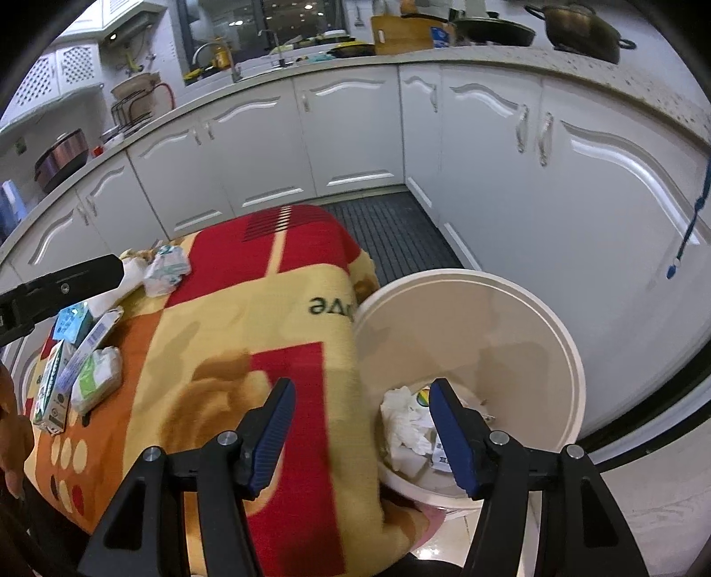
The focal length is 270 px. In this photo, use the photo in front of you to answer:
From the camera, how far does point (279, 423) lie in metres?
0.093

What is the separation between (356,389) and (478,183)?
690 mm

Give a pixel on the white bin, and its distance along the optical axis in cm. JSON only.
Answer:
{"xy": [565, 337], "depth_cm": 24.1}

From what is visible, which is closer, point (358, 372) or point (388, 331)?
point (358, 372)

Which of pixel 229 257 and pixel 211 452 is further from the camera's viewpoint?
pixel 229 257

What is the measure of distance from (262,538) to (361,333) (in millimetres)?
221

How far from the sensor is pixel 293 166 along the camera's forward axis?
3.859ft

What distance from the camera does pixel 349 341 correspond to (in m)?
0.204

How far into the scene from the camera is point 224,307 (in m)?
0.228

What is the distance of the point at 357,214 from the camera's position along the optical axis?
1.271 m

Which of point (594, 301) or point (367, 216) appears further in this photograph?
point (367, 216)

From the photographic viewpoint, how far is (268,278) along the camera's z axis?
245mm

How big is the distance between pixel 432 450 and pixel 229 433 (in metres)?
0.397

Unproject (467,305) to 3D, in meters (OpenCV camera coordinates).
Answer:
(0.142, -0.012, 0.342)

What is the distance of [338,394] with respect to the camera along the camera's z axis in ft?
0.560

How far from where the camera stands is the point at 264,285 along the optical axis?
23.9 cm

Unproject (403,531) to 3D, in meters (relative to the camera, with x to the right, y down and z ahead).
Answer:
(0.038, 0.184, 0.177)

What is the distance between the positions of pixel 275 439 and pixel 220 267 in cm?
24.1
